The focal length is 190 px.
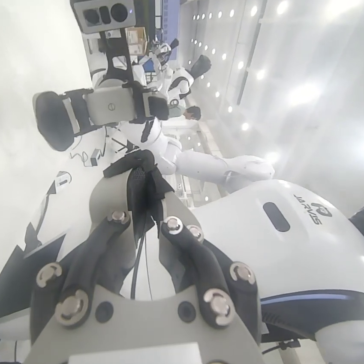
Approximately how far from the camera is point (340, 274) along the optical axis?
35.2 centimetres

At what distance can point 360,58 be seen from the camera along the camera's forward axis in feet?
12.81

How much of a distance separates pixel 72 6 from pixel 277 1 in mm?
6530

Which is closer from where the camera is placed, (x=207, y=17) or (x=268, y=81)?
(x=268, y=81)

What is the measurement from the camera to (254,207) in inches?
17.31

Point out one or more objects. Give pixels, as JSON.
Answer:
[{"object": "thin black zip tie", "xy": [135, 276]}]

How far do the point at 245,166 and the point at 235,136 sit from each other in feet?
19.60

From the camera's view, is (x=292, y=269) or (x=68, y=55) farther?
(x=68, y=55)

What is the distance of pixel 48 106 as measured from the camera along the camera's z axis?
0.16 m

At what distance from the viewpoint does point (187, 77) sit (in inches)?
86.32

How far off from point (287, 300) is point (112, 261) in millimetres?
367

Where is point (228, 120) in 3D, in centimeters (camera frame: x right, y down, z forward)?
(139.4, -199.3, 642.7)

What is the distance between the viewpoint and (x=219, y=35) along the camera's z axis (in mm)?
6149

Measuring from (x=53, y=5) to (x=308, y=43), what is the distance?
5541mm

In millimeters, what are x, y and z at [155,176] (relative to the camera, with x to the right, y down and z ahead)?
(-19, -4, 123)

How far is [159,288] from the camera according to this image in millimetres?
359

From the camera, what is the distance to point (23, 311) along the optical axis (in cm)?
41.8

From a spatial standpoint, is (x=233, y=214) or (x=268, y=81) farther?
(x=268, y=81)
